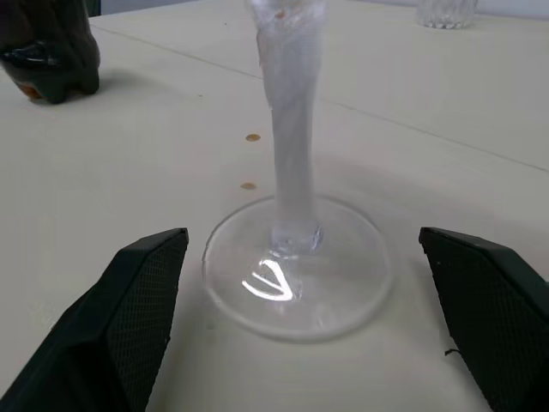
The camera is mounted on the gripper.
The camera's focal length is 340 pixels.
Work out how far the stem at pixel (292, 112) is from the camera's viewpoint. 8.4 cm
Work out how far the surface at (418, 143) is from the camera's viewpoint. 18.7 cm
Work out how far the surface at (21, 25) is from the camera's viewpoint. 21.3 cm
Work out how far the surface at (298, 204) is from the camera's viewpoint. 11.3 cm
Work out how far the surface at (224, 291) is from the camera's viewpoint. 11.1 cm
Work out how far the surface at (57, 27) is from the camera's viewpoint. 22.4 cm
